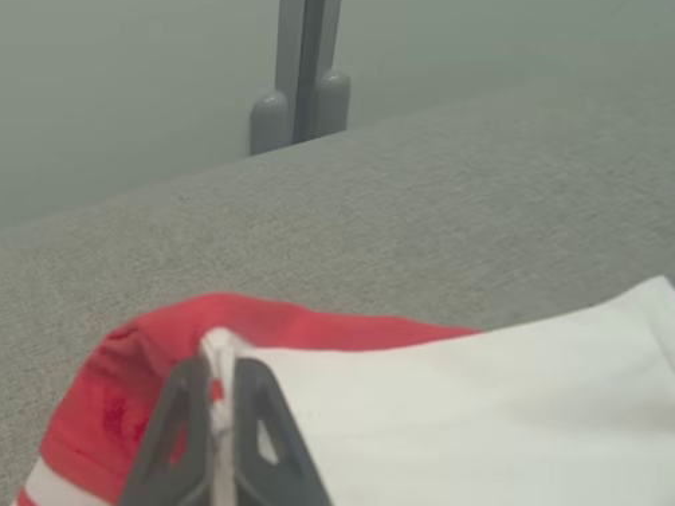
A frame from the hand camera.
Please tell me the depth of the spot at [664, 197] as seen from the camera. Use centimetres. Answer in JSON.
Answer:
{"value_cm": 32}
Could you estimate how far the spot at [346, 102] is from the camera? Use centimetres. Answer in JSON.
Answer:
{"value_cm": 68}
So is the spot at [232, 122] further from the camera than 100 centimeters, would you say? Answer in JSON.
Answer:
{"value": false}
